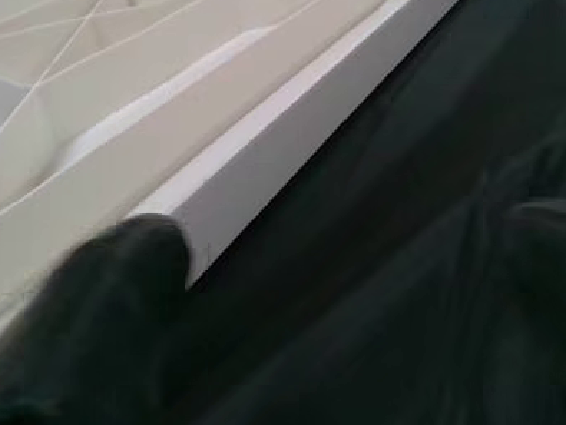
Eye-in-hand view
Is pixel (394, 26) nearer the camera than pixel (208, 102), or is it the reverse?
pixel (208, 102)
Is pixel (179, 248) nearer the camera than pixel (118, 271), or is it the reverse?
pixel (118, 271)
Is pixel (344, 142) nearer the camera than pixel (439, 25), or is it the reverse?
pixel (344, 142)
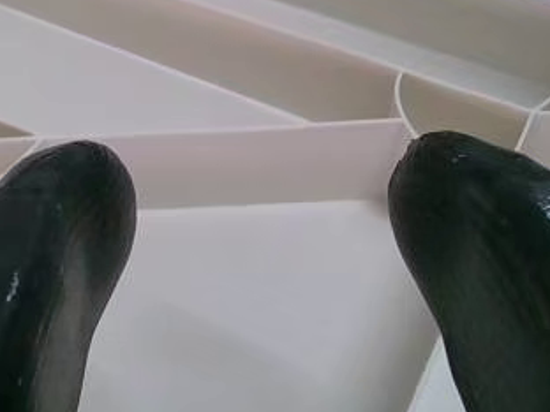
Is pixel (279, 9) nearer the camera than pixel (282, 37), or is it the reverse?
pixel (282, 37)
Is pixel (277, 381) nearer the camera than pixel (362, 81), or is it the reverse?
pixel (277, 381)
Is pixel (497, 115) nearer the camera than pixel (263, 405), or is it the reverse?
pixel (263, 405)
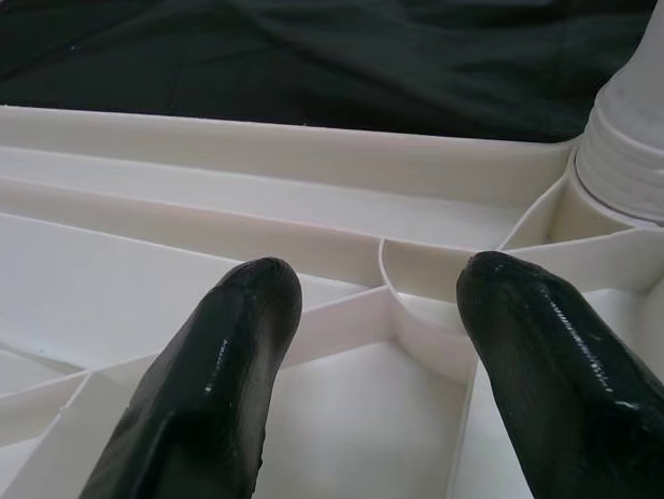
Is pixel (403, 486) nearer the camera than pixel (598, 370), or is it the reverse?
pixel (598, 370)
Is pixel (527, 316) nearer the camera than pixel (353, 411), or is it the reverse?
pixel (527, 316)
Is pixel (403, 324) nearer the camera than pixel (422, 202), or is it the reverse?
pixel (403, 324)
